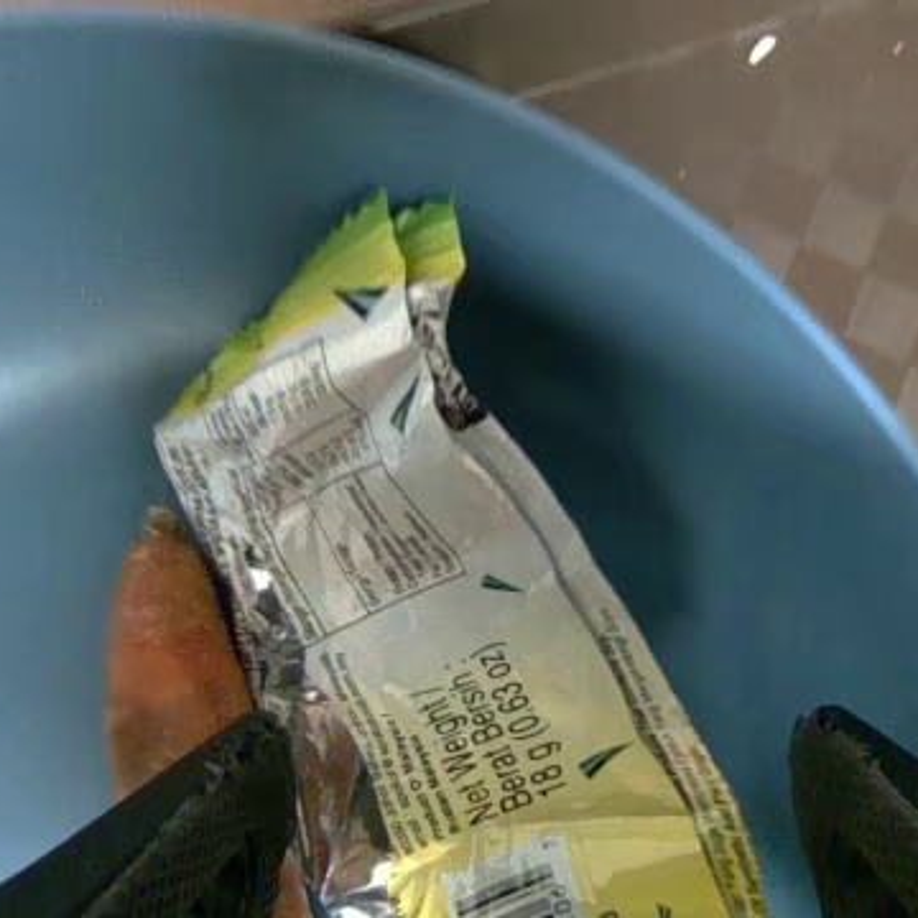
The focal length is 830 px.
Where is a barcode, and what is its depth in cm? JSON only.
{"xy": [498, 881], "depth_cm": 9.6}
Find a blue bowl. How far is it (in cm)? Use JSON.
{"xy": [29, 189], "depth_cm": 10.0}
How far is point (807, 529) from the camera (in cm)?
9.8
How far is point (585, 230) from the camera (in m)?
0.09
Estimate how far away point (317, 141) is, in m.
0.10
